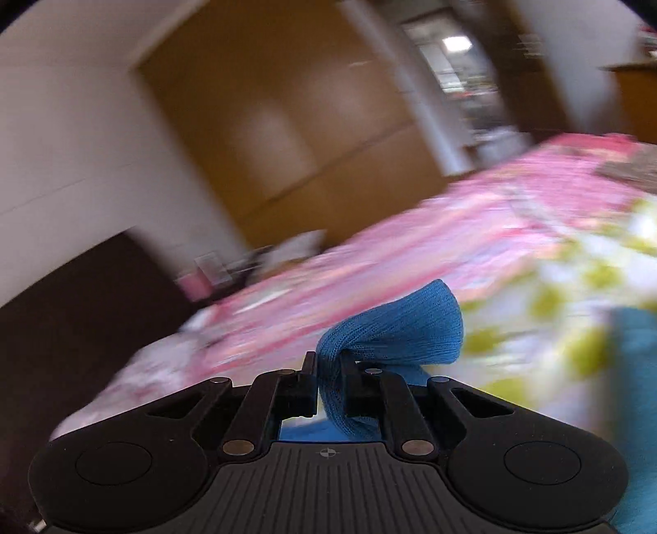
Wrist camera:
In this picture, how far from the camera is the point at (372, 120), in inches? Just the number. 75.3
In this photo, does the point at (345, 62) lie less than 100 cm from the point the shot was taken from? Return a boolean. False
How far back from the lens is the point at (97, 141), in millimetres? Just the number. 1319
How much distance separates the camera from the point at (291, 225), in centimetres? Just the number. 237.8
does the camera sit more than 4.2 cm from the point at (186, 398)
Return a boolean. True
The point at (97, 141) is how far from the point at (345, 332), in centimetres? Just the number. 206.1
